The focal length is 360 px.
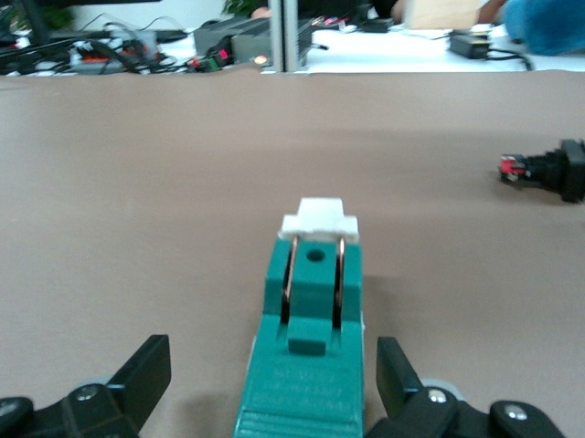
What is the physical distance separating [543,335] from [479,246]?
7.1cm

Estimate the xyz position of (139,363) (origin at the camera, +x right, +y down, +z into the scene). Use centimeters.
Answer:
(-5.5, 5.0, 12.5)

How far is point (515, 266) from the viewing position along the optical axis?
0.725 feet

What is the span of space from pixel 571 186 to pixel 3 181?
0.487 m

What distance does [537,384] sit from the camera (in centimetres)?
15.9

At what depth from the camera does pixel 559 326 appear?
184 millimetres

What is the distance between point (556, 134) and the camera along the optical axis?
0.388 m

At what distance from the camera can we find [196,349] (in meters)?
0.177

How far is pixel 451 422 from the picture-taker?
0.312 feet

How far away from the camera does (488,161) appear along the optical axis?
337 millimetres

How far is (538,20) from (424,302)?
2.704 ft

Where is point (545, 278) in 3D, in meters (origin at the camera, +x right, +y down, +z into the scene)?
(0.151, 0.034, 0.212)

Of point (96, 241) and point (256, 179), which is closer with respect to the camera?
point (96, 241)

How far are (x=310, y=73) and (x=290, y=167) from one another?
359 mm

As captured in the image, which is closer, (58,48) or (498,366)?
(498,366)

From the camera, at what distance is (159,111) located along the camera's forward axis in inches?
18.75

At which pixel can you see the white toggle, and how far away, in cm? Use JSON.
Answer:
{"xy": [320, 222], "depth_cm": 18.1}

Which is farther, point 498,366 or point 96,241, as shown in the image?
point 96,241
